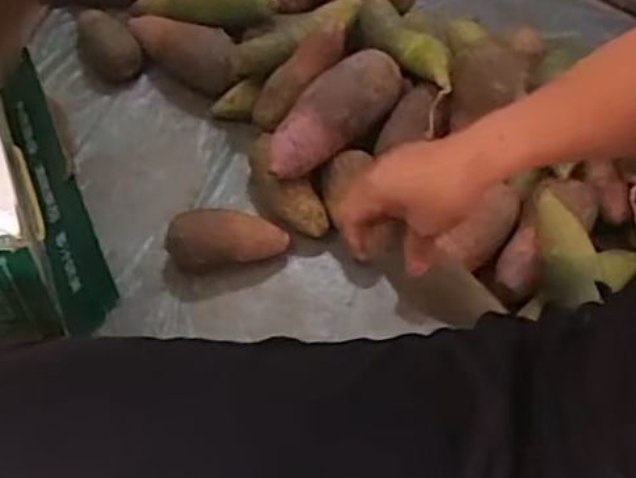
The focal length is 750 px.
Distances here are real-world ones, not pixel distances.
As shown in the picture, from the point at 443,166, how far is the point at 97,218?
50.3cm

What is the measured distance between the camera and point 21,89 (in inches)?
34.85

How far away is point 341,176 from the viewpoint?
0.88m

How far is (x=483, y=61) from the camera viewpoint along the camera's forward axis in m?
0.84

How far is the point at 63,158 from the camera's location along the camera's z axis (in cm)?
79.8

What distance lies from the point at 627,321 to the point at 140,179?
68.7 cm

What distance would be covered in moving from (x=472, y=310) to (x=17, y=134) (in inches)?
21.94

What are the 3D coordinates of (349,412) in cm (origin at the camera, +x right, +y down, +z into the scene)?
(1.4, 7.9, 33.8)

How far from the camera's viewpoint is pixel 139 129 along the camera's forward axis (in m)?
0.98

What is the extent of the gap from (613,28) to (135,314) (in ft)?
2.83

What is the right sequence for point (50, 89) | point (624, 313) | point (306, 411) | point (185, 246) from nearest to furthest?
point (306, 411)
point (624, 313)
point (185, 246)
point (50, 89)

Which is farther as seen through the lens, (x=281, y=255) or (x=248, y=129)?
(x=248, y=129)

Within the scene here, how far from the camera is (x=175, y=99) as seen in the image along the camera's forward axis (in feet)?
3.33

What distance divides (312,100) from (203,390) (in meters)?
0.57

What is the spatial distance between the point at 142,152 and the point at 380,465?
703 millimetres

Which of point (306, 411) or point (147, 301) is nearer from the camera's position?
point (306, 411)

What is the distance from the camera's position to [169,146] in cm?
96.6

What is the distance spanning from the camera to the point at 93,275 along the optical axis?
2.524ft

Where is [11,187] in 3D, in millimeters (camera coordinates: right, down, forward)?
(-232, -39, 562)

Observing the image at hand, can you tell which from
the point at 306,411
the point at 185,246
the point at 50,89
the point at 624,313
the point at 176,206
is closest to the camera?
the point at 306,411

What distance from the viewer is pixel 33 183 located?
82.5cm

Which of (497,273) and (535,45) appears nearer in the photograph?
(497,273)

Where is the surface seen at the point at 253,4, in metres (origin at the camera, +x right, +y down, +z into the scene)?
(-0.085, -0.311, 0.989)
